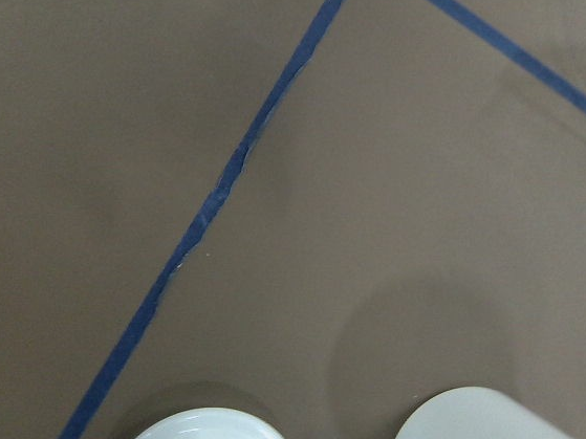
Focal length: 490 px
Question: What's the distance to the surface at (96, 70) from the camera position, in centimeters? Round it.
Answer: 26

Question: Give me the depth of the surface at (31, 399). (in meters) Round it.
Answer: 0.26

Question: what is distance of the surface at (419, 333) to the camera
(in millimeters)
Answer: 285

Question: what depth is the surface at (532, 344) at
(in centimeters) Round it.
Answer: 30

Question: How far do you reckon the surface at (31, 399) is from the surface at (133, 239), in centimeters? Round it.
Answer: 10

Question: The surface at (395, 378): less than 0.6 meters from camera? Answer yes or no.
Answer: Yes

